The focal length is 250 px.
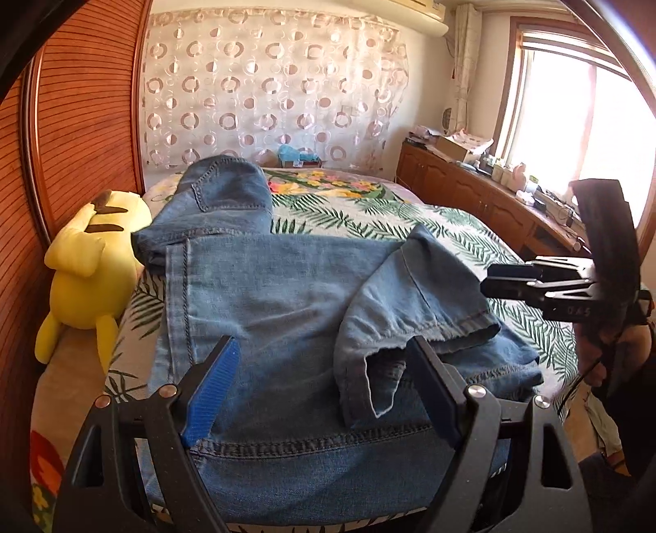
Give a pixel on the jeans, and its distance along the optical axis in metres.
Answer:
(287, 295), 0.209 metres

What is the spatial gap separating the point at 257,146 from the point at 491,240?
185.8 cm

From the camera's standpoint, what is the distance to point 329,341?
18.4 cm

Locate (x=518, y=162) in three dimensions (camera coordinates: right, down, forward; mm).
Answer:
(1526, -877, 1380)

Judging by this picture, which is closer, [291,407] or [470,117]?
[291,407]

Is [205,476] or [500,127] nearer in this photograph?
[205,476]

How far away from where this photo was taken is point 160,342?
151mm

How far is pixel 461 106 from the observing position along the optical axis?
61.08 inches

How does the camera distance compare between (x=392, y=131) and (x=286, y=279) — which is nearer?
(x=286, y=279)

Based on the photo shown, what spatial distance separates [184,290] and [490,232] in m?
0.610

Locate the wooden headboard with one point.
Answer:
(82, 103)

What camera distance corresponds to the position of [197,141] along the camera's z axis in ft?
5.279

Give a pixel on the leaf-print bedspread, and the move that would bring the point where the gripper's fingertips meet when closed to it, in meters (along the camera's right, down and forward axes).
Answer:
(369, 213), offset (0.087, -0.146, 0.311)

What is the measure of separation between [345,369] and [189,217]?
234mm

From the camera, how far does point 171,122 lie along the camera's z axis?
4.719ft

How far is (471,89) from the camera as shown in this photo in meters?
1.448

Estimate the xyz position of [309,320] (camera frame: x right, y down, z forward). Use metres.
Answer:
(-0.009, 0.034, 0.194)

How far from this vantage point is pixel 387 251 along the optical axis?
27.4 cm

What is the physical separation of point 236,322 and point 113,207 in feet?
1.766

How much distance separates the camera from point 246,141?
5.697ft
